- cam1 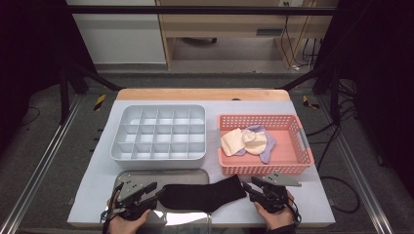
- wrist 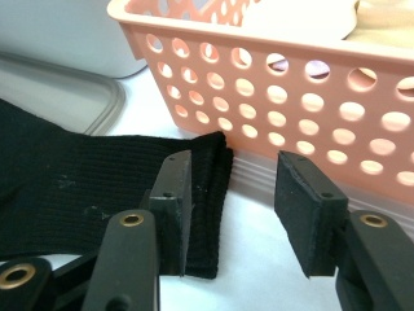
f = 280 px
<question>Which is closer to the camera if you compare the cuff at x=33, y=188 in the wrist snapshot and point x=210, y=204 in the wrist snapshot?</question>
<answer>point x=210, y=204 in the wrist snapshot</answer>
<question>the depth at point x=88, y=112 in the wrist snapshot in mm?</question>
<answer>217</answer>
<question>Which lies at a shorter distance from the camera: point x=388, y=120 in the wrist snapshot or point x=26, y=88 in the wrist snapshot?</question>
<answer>point x=388, y=120 in the wrist snapshot</answer>
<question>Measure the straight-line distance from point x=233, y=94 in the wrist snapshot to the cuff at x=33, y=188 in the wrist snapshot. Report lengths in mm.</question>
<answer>130</answer>
